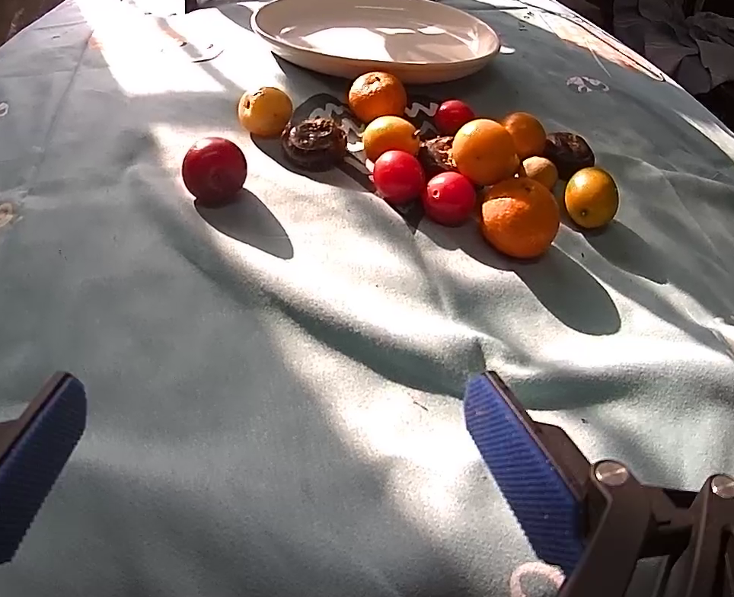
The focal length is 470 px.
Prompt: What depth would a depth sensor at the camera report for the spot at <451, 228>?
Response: Roughly 26.8 cm.

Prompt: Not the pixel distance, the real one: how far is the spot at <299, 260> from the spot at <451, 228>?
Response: Roughly 9.1 cm.

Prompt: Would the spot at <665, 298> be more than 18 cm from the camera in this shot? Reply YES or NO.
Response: YES.

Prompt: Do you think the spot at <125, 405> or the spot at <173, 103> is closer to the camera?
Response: The spot at <125, 405>.

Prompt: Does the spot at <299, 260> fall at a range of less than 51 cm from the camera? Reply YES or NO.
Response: YES.

